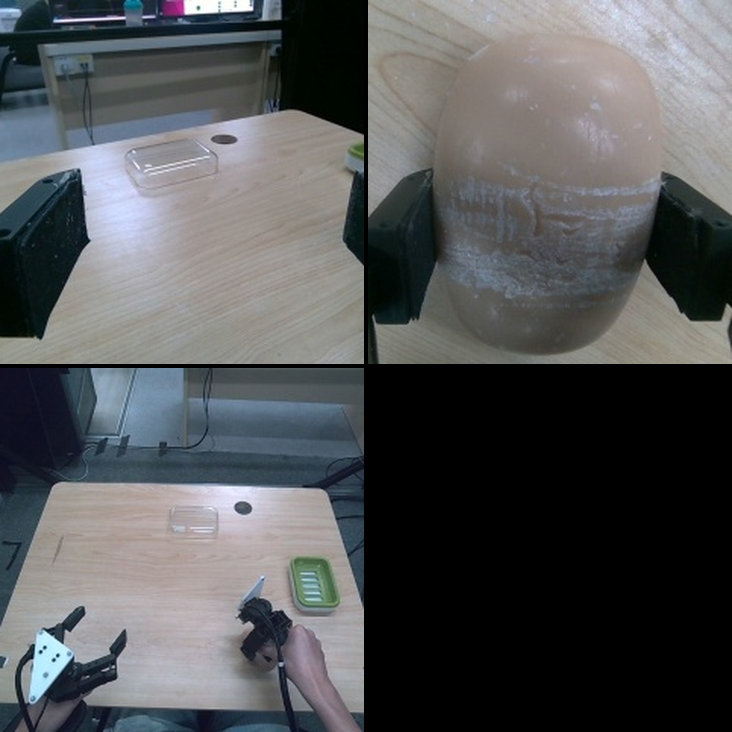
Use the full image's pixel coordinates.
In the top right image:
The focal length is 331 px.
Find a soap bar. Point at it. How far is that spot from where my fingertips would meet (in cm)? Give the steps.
Where the fingertips would meet: pixel (545, 200), depth ~ 11.2 cm
Soap bar: pixel (547, 188), depth ~ 6.9 cm
Ahead = object depth - fingertip depth = 6.9 - 11.2 = -4.3 cm
Right of the fingertips ~ -0.3 cm
Down from the fingertips ~ -0.5 cm
Straight-line distance = sqrt(ahead**2 + right**2 + down**2) = sqrt((-4.3)**2 + (-0.3)**2 + (-0.5)**2) = 4.3 cm
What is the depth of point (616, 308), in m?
0.08
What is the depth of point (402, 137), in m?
0.10
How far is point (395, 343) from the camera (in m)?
0.13
